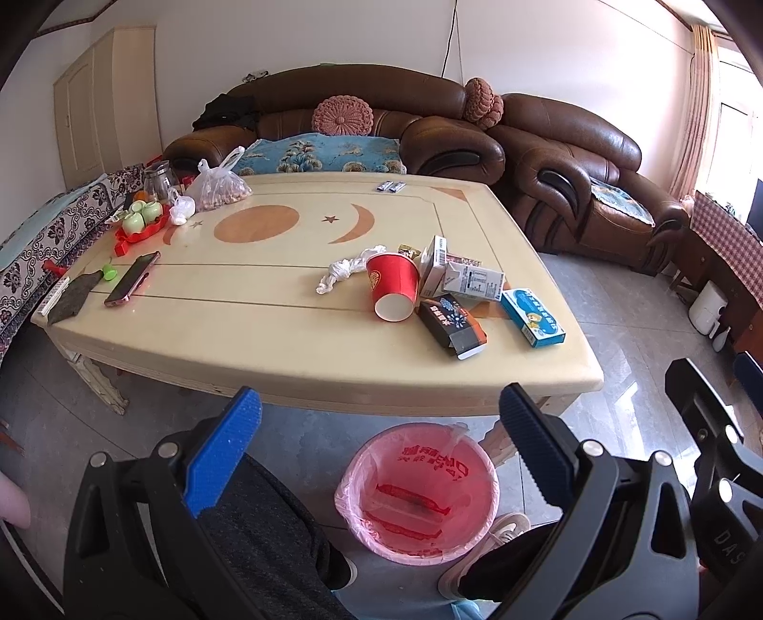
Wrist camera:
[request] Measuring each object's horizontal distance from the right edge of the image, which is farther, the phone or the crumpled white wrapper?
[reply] The phone
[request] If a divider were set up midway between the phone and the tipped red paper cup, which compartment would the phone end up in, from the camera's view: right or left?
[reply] Left
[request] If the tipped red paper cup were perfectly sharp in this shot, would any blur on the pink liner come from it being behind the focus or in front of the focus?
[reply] Behind the focus
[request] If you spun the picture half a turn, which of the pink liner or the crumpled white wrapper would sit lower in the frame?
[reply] The crumpled white wrapper
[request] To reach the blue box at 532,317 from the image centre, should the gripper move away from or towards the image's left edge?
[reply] Away from
